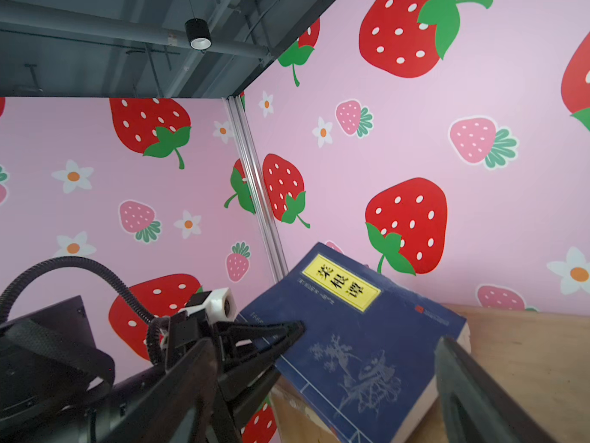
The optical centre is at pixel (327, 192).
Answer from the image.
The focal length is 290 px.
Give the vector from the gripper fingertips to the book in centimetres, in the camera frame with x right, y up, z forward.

[2.6, -8.0, 13.6]

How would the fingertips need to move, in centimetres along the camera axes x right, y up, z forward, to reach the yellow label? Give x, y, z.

[-0.2, -3.2, 22.6]

